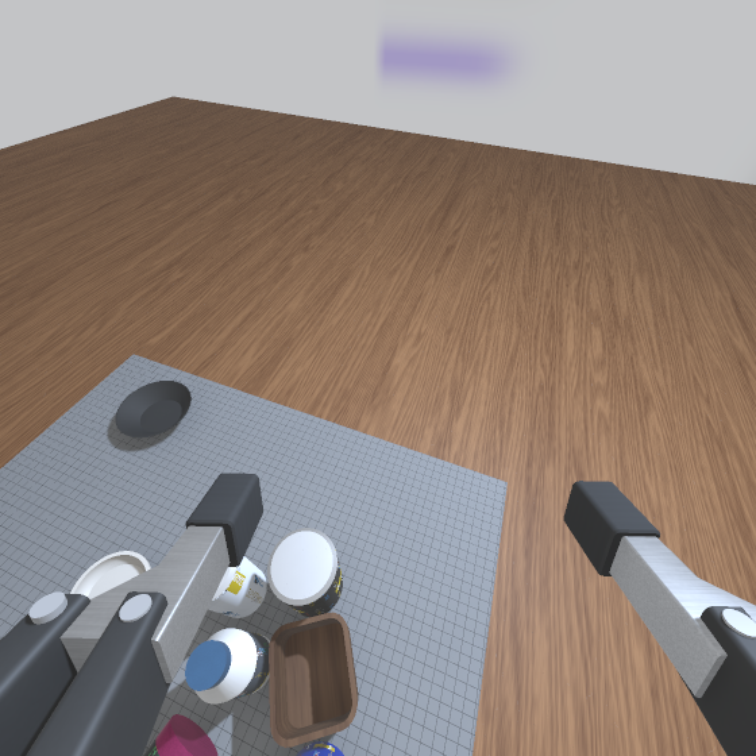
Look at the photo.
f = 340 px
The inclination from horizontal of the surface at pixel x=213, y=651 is 1 degree.
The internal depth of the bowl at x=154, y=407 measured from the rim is 2.4 cm.
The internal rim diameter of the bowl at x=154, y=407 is 10.6 cm.
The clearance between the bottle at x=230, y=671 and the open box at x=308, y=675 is 0.7 cm.
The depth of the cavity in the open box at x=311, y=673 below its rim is 6.1 cm.
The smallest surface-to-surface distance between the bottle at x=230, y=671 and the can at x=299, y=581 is 3.7 cm.
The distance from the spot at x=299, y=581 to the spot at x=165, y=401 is 41.4 cm.
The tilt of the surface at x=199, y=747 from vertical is 0 degrees.
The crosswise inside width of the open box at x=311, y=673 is 6.7 cm.
